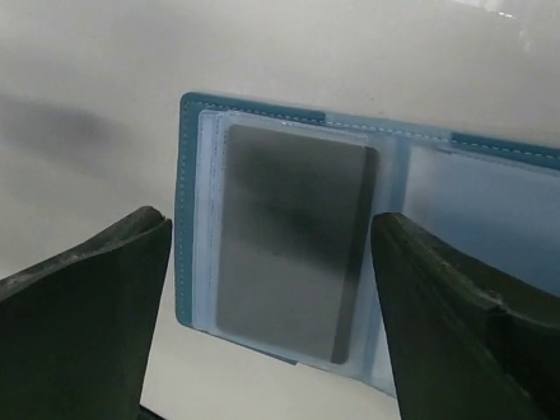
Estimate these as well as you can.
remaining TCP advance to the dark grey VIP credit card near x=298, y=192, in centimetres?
The dark grey VIP credit card near x=298, y=192 lies ahead of the gripper tips, along the gripper axis, by 2.6 centimetres.
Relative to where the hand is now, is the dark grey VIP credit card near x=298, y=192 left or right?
The side of the gripper that the dark grey VIP credit card near x=298, y=192 is on is the right.
